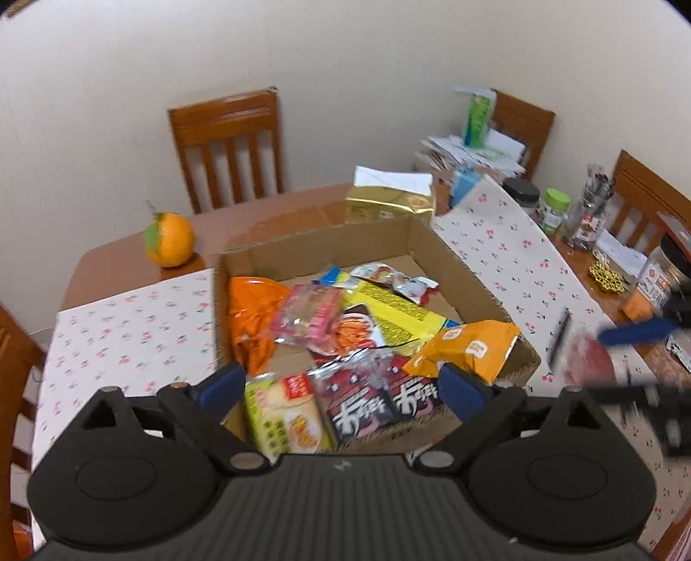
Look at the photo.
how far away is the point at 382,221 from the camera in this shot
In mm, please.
388 mm
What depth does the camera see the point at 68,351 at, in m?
0.314 m
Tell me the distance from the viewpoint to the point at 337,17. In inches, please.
33.2 in
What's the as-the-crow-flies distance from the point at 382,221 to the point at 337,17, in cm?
100.2 cm
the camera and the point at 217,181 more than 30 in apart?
yes
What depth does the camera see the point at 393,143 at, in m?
1.277 m
